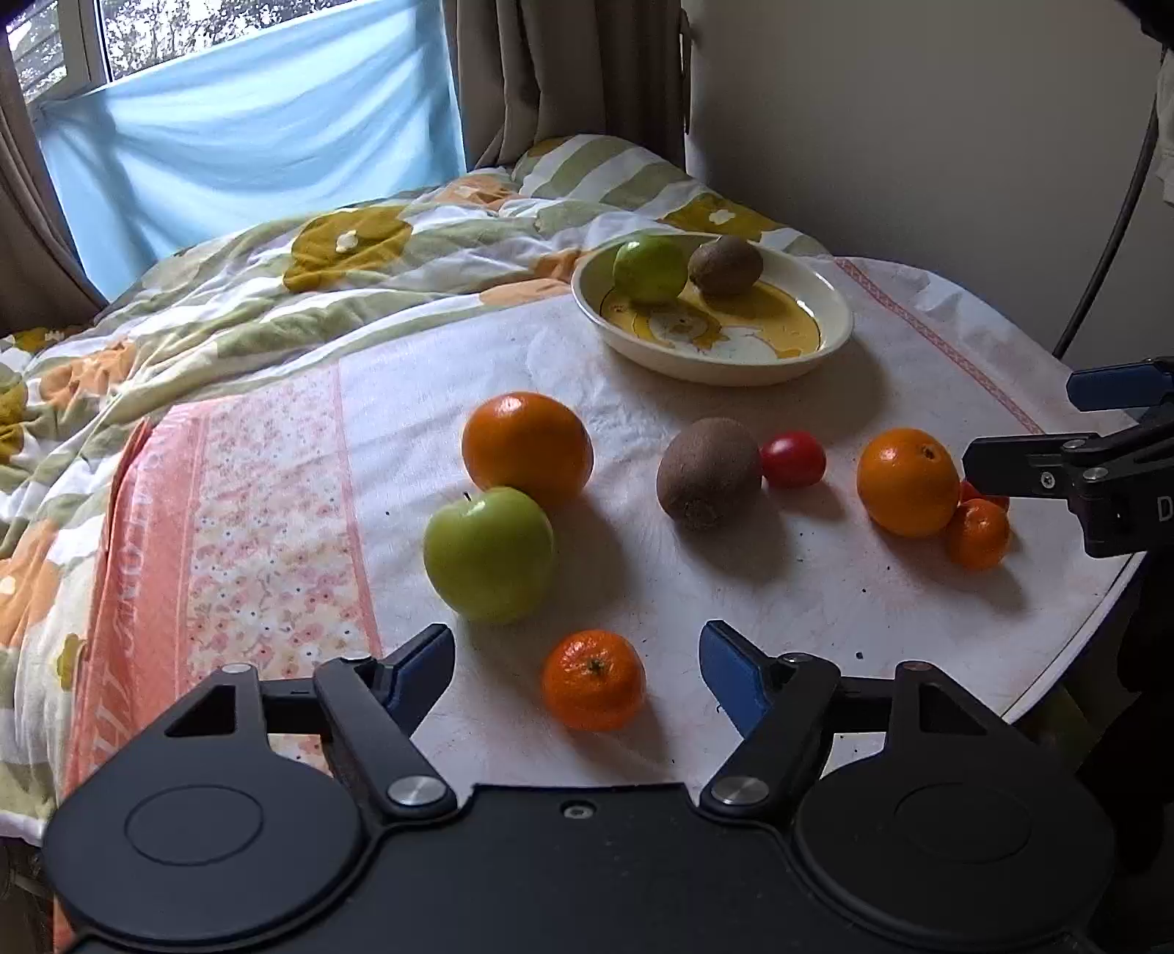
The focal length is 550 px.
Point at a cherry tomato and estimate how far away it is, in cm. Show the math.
Location: (792, 459)
Endpoints: (789, 432), (797, 489)
Size in pixels = sqrt((797 - 789)**2 + (489 - 432)**2) = 58 px
Actual size ~ 3.0 cm
Distance from the camera = focal length * actual size / size in pixels = 550 * 3.0 / 58 = 28.4 cm
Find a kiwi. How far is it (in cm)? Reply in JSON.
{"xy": [726, 266], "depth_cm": 37.1}
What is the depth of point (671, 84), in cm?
112.9
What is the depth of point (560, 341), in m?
0.371
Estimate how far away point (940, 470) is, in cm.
22.7
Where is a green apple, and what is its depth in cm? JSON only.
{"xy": [649, 268], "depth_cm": 35.7}
